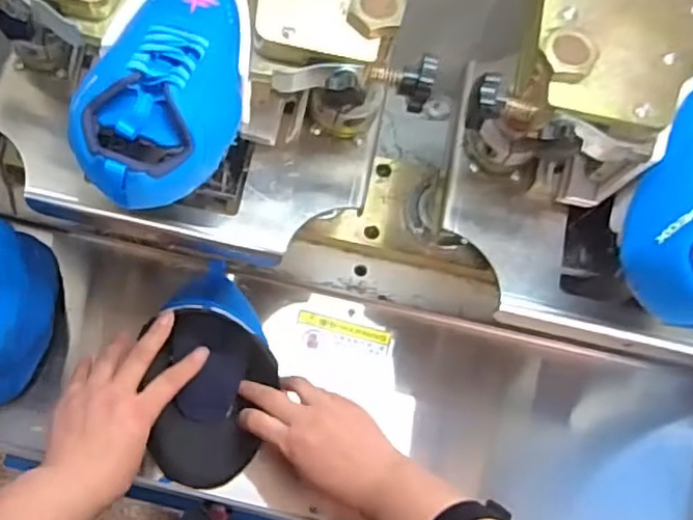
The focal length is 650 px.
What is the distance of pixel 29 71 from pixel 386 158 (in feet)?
1.179

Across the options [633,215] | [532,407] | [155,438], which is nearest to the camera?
[633,215]

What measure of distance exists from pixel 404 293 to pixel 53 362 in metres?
0.357

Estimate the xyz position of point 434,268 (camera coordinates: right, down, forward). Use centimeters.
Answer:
(8.0, 1.4, 69.9)

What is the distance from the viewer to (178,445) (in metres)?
0.572

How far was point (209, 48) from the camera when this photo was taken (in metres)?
0.452

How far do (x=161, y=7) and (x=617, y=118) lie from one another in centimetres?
31.4

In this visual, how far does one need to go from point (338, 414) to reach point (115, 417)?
0.604 ft

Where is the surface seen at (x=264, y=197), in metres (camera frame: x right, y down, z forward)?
(-0.070, -0.047, 0.530)

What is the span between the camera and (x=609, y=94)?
51.1 cm

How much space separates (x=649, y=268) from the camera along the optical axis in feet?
1.578

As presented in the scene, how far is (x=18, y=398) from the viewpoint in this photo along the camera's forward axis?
55.3cm

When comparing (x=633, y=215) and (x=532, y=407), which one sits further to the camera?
(x=532, y=407)

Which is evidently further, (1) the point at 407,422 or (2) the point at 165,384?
(1) the point at 407,422

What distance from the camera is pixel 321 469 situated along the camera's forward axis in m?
0.517

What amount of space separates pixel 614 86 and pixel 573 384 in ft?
1.382

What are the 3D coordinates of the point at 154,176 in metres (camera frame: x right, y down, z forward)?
(-0.122, -0.051, 0.406)

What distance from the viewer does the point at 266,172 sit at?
0.536m

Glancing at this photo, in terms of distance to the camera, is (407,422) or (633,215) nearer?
(633,215)

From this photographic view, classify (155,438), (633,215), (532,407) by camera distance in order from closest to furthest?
(633,215)
(155,438)
(532,407)

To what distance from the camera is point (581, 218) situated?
604 mm

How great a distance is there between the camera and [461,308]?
691 millimetres

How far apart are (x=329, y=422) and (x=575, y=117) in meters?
0.277
